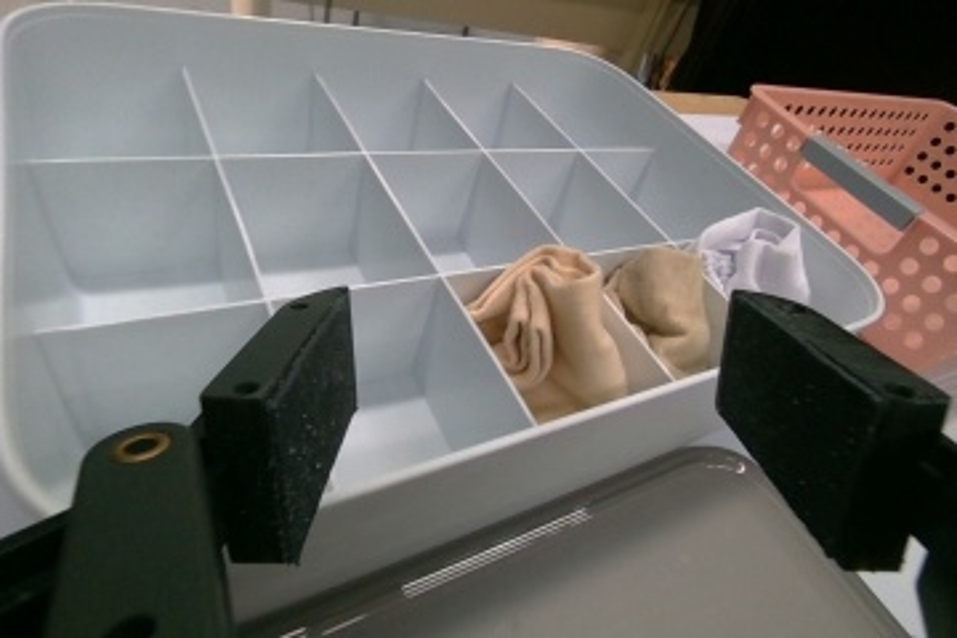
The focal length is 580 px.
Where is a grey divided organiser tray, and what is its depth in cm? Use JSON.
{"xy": [248, 163], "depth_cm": 23.0}
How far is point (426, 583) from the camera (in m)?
0.19
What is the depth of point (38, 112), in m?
0.23
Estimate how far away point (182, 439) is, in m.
0.07
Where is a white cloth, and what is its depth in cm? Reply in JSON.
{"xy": [748, 245], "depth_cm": 26.6}
